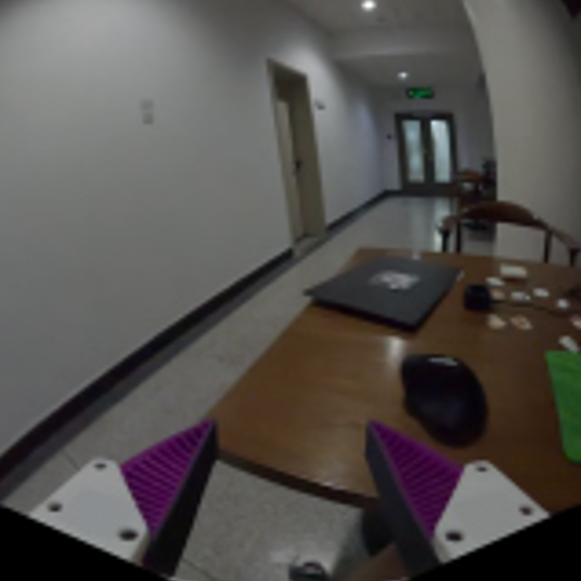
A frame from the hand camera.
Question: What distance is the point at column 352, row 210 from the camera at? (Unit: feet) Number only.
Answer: 15.6

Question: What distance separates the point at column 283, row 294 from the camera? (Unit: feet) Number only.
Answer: 8.2

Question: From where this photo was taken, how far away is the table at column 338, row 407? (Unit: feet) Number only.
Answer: 1.1

